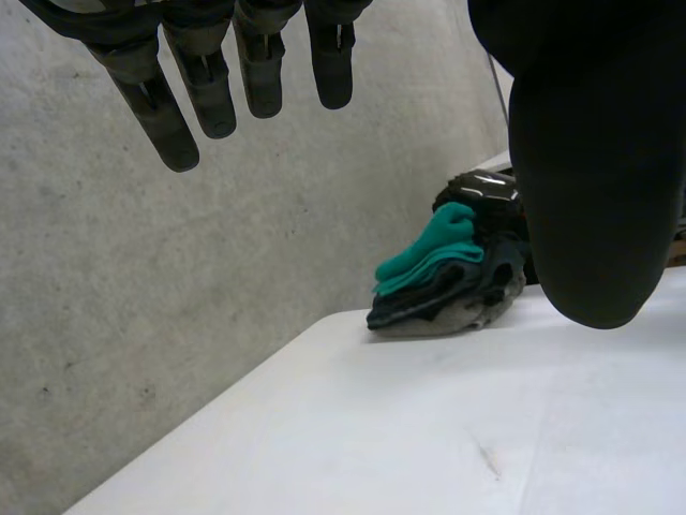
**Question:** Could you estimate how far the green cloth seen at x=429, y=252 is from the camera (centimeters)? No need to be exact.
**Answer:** Depth: 63 cm.

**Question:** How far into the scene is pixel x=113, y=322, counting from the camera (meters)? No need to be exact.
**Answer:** About 0.63 m from the camera.

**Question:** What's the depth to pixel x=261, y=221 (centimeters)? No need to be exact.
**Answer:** Close to 89 cm.

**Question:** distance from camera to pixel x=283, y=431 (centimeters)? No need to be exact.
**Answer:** Depth: 53 cm.

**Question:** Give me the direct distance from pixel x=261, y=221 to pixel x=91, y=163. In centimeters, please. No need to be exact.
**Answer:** I'd say 33 cm.

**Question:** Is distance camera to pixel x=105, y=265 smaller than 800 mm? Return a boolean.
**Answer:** True

